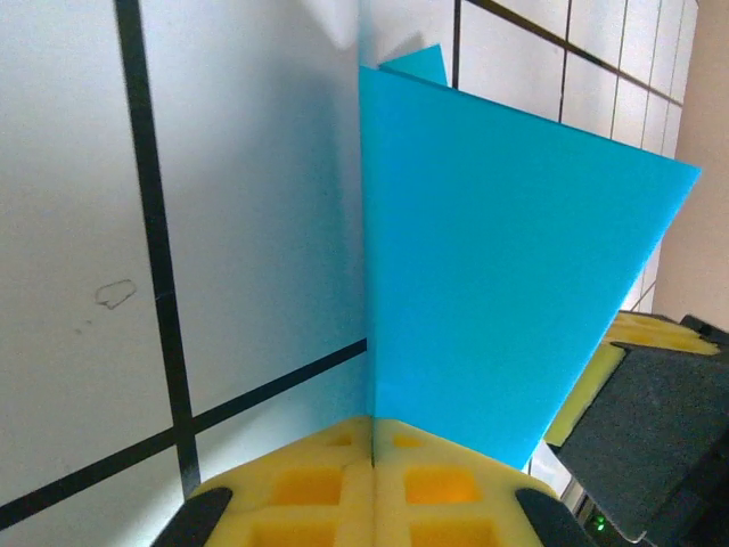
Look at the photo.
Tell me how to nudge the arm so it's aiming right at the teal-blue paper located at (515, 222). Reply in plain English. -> About 0.032 meters to the right and 0.039 meters up.
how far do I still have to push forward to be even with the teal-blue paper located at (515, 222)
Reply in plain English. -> The teal-blue paper located at (515, 222): 0.024 meters.
